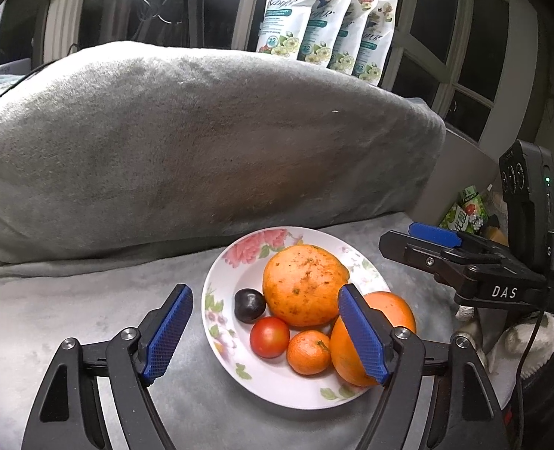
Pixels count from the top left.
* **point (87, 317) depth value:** 144 millimetres
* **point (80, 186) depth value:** 124 millimetres
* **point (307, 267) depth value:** 171 millimetres
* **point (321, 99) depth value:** 180 millimetres
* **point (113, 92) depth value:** 102 millimetres
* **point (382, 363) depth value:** 64 millimetres
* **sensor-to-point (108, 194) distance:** 141 millimetres
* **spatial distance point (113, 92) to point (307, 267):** 187 millimetres
